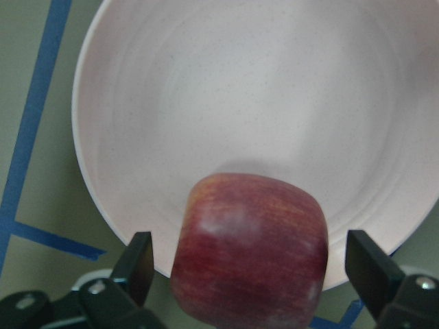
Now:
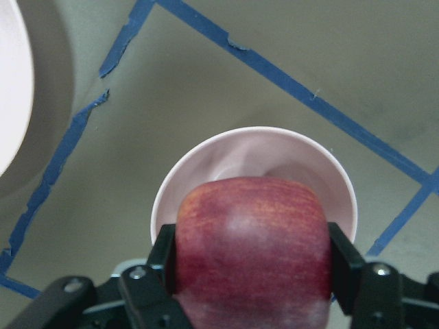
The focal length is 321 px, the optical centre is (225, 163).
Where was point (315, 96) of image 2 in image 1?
out of view
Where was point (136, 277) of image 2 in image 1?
on the gripper
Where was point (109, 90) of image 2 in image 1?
out of view
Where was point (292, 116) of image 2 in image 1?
out of view
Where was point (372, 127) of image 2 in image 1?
out of view
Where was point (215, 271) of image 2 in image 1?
moved
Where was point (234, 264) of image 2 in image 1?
moved
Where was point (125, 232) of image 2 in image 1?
out of view
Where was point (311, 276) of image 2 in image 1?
moved
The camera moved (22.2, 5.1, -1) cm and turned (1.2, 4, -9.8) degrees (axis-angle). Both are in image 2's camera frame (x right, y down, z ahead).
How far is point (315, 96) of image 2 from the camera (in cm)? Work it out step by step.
Match in image 1: out of view, so can't triangulate
Depth ≈ 22.1 cm
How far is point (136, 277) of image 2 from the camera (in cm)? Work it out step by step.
Match in image 1: it moves with the camera, so can't triangulate
Depth ≈ 10.3 cm
